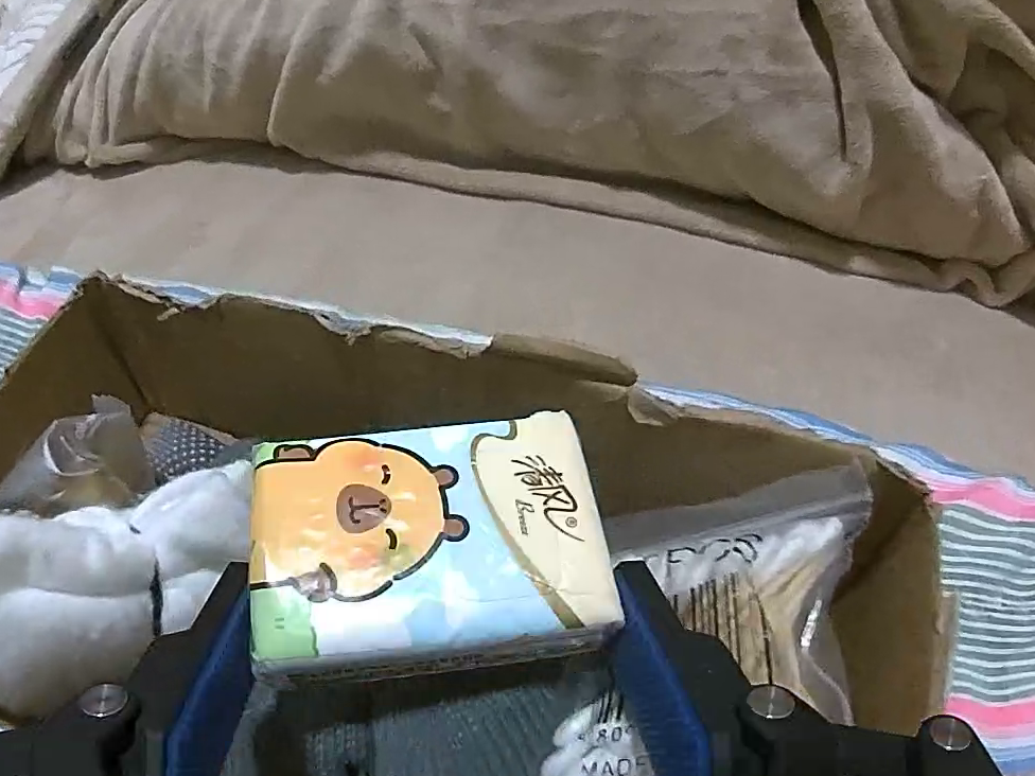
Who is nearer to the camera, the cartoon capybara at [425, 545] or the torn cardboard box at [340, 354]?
It's the cartoon capybara.

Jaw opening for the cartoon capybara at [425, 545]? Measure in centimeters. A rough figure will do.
About 4 centimeters.

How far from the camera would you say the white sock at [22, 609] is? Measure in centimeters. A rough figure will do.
Estimated at 10 centimeters.

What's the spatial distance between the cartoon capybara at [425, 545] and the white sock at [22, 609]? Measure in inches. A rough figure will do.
Best guess: 3 inches.

